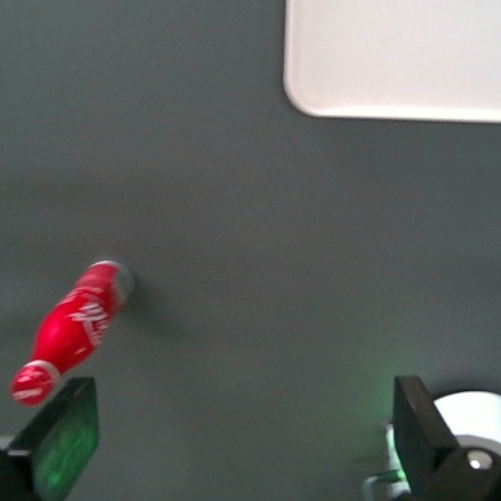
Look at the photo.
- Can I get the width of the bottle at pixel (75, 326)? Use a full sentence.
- The span of the bottle at pixel (75, 326) from edge to edge is 5.1 centimeters.
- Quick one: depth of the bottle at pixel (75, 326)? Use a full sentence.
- The camera is separated from the bottle at pixel (75, 326) by 45.0 centimeters.
